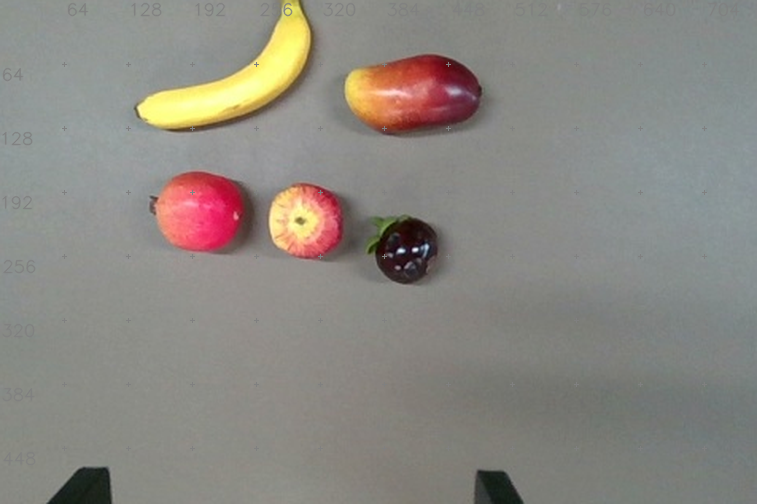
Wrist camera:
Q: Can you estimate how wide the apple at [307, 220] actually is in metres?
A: 0.067 metres
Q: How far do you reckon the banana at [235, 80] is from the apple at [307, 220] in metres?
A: 0.151 metres
